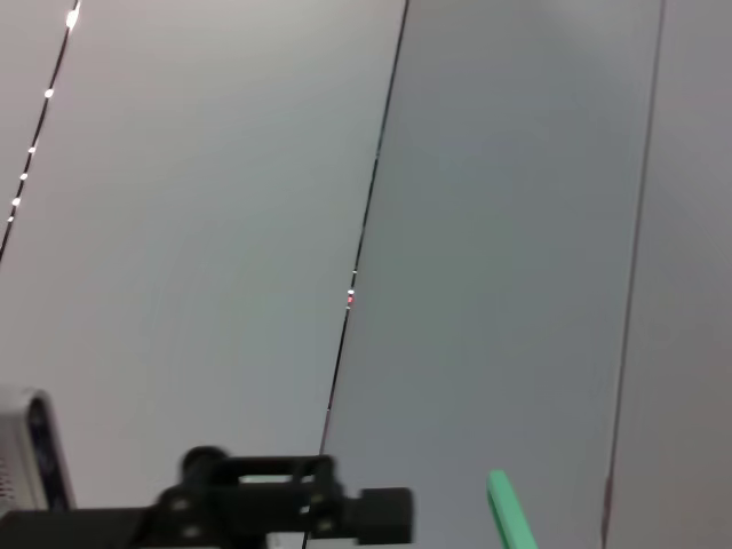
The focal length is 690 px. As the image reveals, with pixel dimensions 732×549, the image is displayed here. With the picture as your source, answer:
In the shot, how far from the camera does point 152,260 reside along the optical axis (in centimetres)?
77.1

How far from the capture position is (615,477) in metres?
0.57

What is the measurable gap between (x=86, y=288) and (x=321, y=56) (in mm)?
417

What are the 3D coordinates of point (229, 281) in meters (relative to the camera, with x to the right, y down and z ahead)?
(-0.171, 0.007, 0.817)

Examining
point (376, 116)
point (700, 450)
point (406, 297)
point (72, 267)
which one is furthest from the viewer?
point (376, 116)

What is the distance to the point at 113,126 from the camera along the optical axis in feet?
2.49

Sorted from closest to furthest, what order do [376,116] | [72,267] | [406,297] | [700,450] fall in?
[700,450] → [72,267] → [406,297] → [376,116]

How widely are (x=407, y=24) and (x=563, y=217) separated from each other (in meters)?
0.45

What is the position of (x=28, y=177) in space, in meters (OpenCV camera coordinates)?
(-0.351, -0.100, 0.710)

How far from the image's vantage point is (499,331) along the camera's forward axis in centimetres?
70.2

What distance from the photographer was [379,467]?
0.79 m

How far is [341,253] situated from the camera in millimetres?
904

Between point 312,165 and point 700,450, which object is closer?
point 700,450

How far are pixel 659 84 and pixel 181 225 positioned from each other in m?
0.52

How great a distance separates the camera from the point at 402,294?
2.733 ft

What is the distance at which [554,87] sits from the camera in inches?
28.98

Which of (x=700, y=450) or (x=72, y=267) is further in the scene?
(x=72, y=267)

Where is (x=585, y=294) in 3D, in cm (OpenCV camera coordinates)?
(19.3, 1.7, 63.6)

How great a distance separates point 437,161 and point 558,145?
0.18 meters

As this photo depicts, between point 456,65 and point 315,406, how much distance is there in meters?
0.46

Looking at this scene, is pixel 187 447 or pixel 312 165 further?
pixel 312 165

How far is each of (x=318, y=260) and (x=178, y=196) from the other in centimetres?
19.1

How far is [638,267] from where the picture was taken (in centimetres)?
60.2
